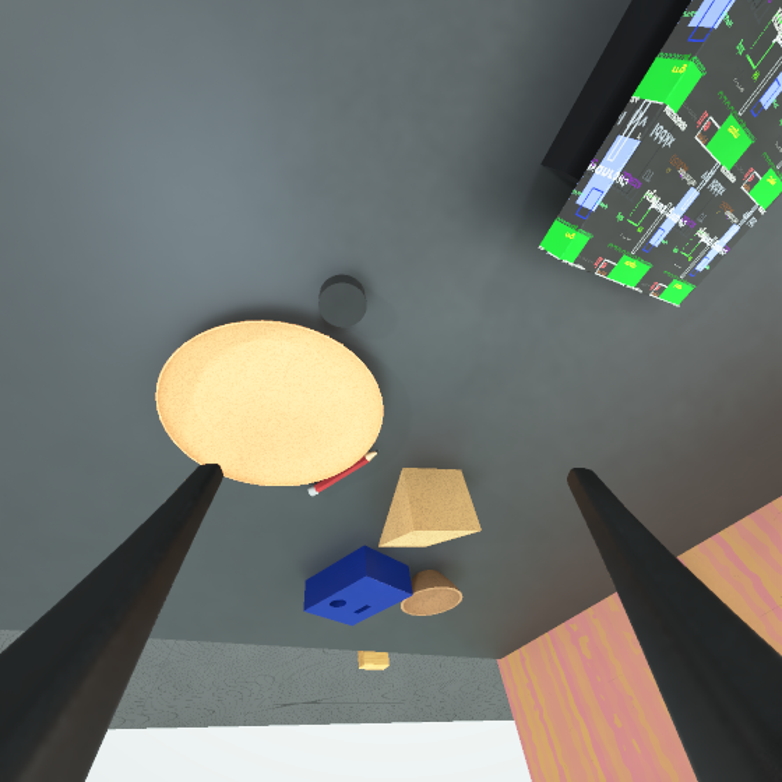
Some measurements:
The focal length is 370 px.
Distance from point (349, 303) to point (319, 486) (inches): 7.7 in
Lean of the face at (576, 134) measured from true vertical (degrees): 0°
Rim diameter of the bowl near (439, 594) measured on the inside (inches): 3.0 in
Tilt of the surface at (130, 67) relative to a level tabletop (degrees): 0°
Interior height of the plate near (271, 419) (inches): 0.5 in
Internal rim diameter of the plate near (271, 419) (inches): 6.5 in
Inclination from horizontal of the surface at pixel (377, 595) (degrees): 0°
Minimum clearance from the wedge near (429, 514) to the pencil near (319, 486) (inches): 1.5 in
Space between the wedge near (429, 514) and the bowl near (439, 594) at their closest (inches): 2.0 in
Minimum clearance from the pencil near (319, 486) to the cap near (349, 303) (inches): 5.3 in
